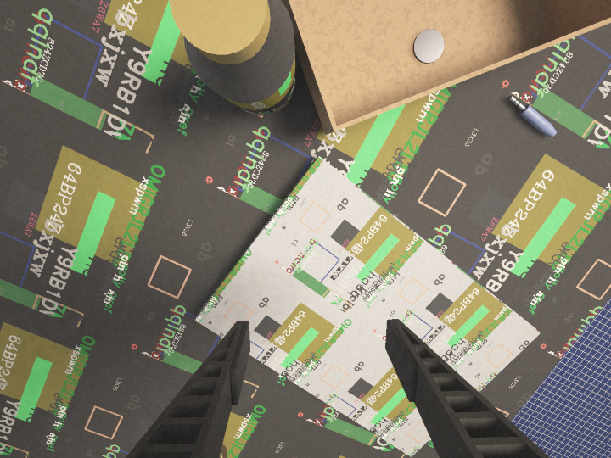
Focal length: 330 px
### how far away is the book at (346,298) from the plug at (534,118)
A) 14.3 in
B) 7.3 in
B

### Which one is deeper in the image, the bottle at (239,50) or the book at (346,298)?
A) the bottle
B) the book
B

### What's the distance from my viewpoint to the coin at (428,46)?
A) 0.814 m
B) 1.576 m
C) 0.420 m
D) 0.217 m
D

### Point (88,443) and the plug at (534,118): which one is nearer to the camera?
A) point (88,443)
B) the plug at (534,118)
B

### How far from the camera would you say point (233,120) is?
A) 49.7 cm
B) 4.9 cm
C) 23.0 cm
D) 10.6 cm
C

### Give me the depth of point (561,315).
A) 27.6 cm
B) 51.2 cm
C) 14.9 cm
A

